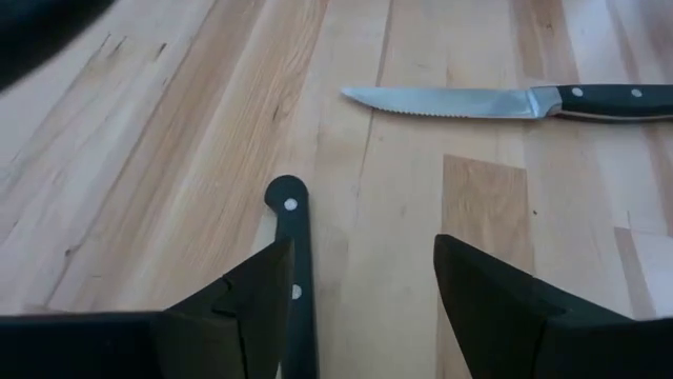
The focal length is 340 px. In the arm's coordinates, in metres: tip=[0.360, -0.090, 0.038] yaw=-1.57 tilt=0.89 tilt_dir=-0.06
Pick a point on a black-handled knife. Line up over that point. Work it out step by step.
Black-handled knife: at (627, 103)
Spot straight below the gripper: (356, 289)
Error right in the picture ≈ 0.159 m
Error up in the picture ≈ 0.104 m
Picture right, in the arm's axes = (cos(yaw), sin(yaw)) = (cos(-1.57), sin(-1.57)) = (0.001, -1.000)
Picture up, in the arm's axes = (-sin(yaw), cos(yaw)) = (1.000, 0.001)
Move = error right * picture right + error up * picture up = 0.159 * (0.001, -1.000) + 0.104 * (1.000, 0.001) = (0.104, -0.159) m
New position = tip + move = (0.360, -0.090) + (0.104, -0.159) = (0.464, -0.249) m
Length of the move = sqrt(0.104^2 + (-0.159)^2) = 0.190 m
Lined up before moving (within 0.02 m)? 0.190 >= 0.02, so no
